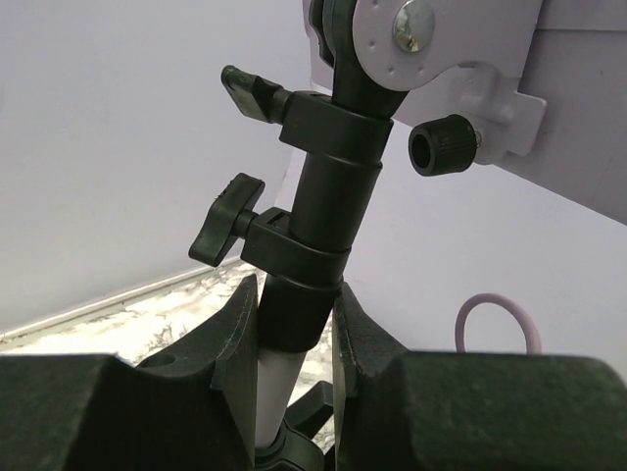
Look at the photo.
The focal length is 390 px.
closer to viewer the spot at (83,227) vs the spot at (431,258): The spot at (83,227)
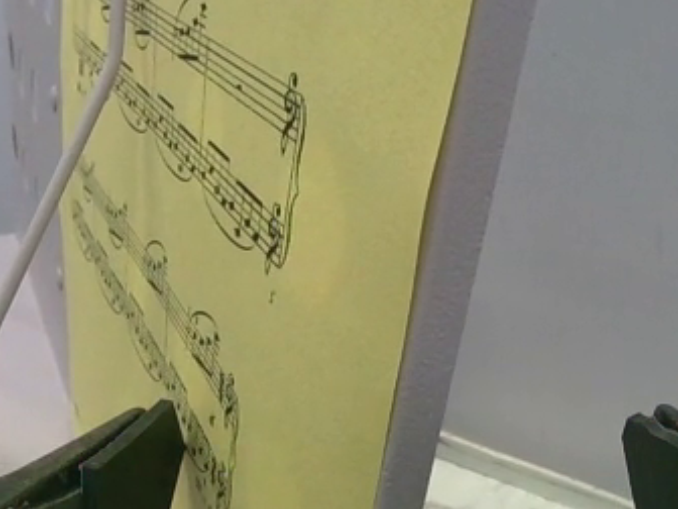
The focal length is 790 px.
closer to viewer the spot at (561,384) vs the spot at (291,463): The spot at (291,463)
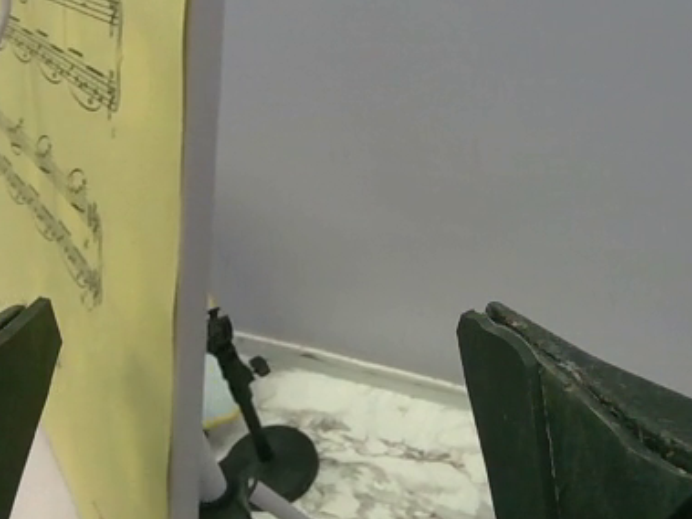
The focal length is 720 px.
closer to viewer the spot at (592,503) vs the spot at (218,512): The spot at (592,503)
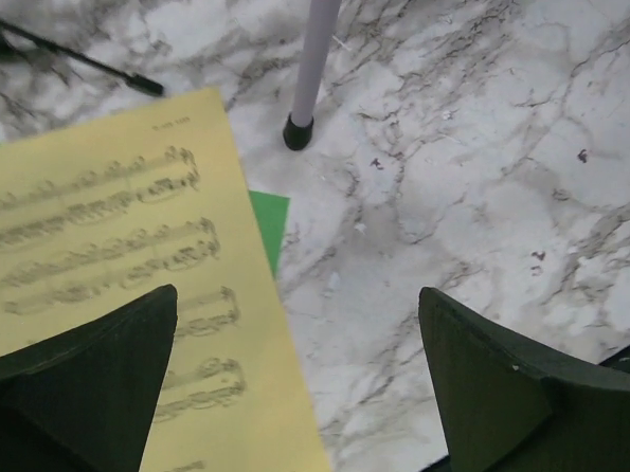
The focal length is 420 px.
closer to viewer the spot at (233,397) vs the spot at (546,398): The spot at (546,398)
